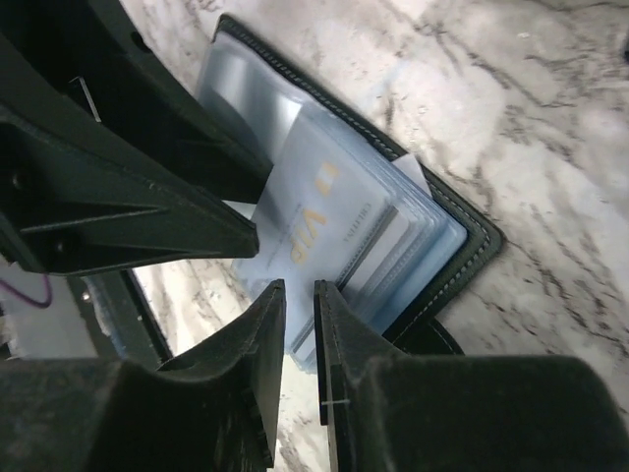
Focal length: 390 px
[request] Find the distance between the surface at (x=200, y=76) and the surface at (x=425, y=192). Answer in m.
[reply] ~0.142 m
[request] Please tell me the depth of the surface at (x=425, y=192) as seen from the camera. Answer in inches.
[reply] ~5.2 in
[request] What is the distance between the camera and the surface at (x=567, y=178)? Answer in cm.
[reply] ~10.8 cm
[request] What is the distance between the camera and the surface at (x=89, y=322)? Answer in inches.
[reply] ~15.6 in
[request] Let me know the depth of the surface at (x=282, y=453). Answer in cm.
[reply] ~22.2 cm
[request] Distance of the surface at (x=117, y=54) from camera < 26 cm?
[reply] yes
